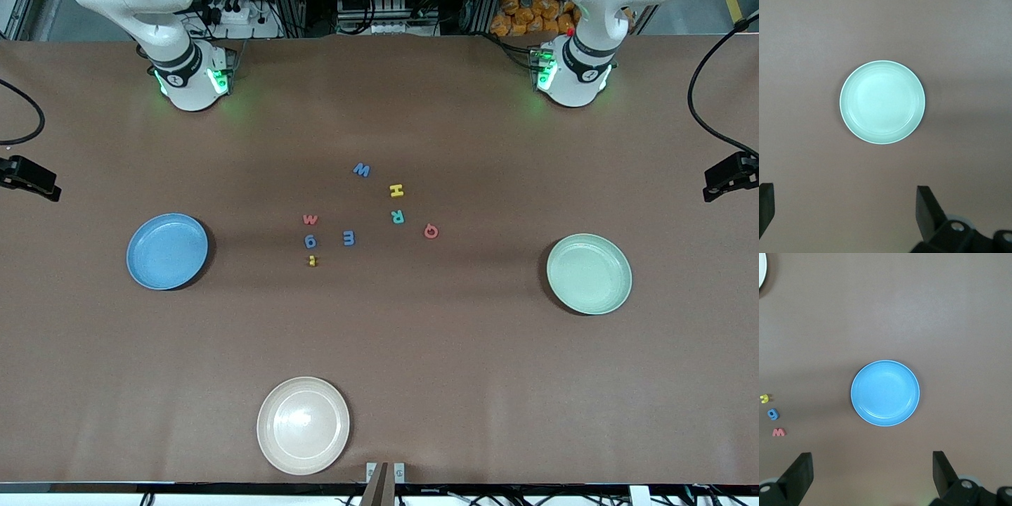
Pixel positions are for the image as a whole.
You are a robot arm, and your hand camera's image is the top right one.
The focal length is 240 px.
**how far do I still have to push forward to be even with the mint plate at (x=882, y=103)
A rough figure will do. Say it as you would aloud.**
Four hundred twenty-eight millimetres.

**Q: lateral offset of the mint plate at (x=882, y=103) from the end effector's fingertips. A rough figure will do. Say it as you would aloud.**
Right sixty-one millimetres.

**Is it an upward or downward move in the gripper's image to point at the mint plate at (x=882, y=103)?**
Up.

